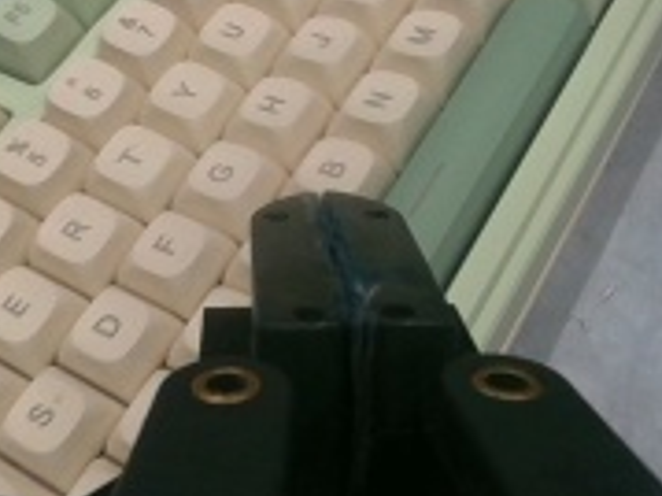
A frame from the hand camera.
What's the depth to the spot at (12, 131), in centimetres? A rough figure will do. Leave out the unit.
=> 16
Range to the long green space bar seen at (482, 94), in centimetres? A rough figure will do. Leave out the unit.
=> 16
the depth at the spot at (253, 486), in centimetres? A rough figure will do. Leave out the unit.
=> 6
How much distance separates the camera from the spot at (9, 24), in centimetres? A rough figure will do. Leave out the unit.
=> 18
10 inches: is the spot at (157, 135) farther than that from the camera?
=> No
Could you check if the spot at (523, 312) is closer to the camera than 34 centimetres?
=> Yes
